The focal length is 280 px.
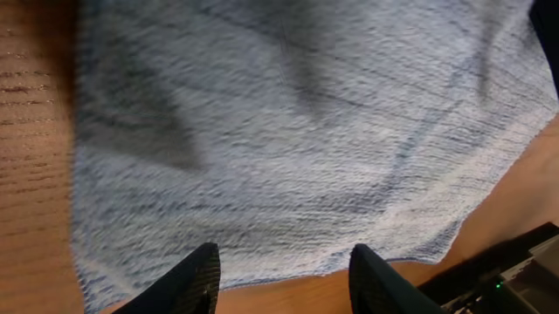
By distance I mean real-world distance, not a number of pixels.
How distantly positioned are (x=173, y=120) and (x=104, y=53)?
1.07 inches

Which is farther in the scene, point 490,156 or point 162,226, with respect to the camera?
point 490,156

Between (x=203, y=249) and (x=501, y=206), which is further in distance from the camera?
(x=501, y=206)

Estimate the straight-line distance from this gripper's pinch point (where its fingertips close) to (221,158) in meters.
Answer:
0.044

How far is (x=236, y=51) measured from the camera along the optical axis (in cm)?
9.1

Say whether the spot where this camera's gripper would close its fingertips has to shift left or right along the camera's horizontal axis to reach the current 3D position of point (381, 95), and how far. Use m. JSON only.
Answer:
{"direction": "right", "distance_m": 0.046}

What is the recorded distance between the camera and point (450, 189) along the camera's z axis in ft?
0.715

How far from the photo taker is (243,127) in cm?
10.8

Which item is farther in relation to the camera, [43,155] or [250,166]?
[250,166]

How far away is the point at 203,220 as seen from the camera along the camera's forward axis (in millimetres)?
128

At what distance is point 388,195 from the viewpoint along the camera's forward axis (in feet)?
0.596

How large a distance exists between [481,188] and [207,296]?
0.801 feet

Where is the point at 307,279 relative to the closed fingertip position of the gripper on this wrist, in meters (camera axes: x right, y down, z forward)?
(0.020, 0.056, 0.113)

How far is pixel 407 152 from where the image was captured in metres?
0.165

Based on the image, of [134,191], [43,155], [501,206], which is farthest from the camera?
[501,206]

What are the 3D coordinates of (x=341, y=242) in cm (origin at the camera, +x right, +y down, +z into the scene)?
(3.9, 5.5, 18.3)

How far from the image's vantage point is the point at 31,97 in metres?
0.075

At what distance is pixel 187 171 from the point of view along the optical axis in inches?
4.31

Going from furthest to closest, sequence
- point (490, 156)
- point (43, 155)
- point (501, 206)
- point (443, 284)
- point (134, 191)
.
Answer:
point (443, 284), point (501, 206), point (490, 156), point (134, 191), point (43, 155)

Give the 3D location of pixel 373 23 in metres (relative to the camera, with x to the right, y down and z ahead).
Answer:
(0.034, -0.050, 0.106)

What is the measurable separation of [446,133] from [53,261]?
206mm

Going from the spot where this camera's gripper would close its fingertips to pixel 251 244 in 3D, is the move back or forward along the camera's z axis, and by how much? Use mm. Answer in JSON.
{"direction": "forward", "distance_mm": 54}

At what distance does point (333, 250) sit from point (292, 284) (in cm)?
4.5

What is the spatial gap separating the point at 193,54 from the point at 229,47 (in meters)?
0.011

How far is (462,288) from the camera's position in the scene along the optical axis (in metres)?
0.361

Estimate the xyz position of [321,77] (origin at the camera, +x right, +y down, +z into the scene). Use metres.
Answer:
(0.016, -0.031, 0.110)

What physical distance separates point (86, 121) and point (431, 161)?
0.185 metres
